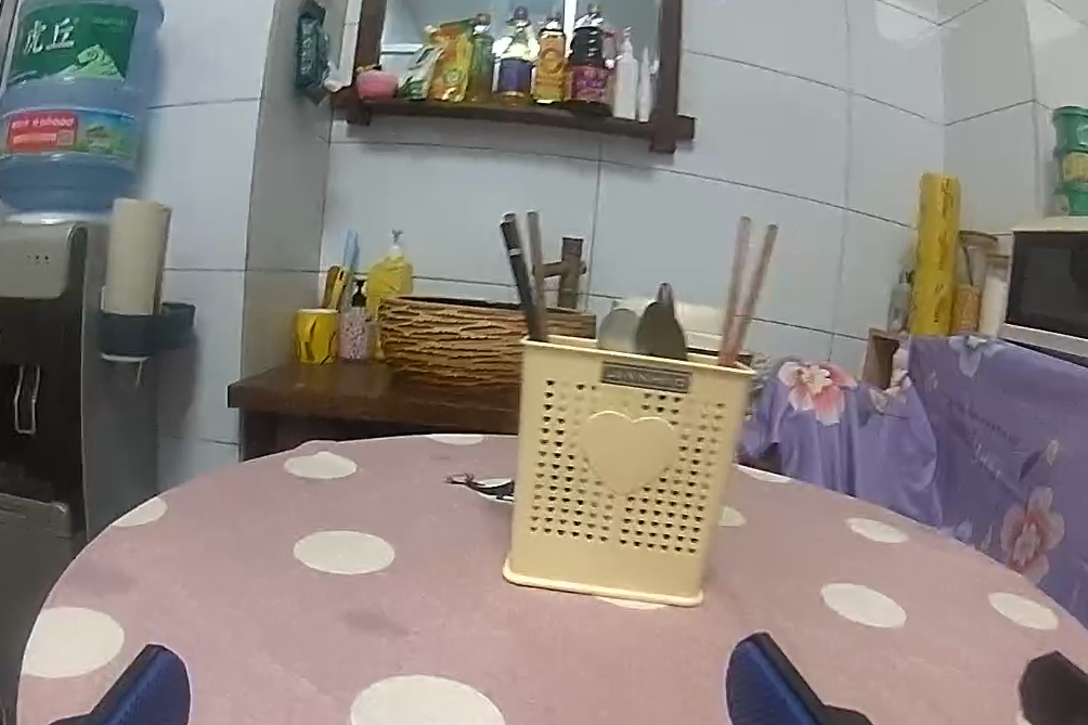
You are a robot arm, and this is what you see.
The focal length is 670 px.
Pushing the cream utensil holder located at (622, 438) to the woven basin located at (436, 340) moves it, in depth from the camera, farther
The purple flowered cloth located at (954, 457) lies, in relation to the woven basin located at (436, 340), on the right side of it in the image.
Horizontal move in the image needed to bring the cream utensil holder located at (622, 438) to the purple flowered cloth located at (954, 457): right.
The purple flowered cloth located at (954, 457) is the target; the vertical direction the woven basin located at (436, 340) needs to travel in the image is down.
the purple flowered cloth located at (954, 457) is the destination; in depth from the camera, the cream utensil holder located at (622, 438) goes farther
